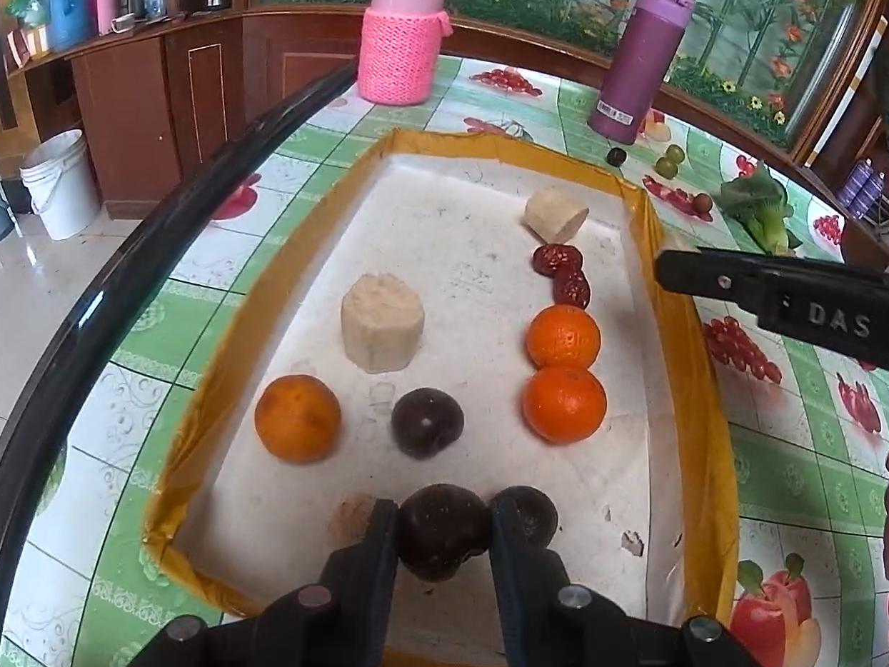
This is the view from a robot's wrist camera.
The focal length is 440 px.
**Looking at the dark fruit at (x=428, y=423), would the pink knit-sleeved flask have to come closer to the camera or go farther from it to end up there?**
Closer

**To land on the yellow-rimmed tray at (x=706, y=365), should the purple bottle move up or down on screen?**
Down

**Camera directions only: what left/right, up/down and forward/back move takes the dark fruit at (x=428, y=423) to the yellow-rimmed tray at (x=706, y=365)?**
Right by 122 millimetres, then up by 24 millimetres, then forward by 8 millimetres

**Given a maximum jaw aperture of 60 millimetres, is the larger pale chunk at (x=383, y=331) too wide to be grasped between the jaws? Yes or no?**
No

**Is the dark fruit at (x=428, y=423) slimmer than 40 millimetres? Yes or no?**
Yes

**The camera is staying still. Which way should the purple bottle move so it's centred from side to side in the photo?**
Left

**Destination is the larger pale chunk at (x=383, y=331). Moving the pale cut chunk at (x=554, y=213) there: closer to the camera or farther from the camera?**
Closer

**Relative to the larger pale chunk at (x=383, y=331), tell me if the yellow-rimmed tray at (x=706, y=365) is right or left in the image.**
Right

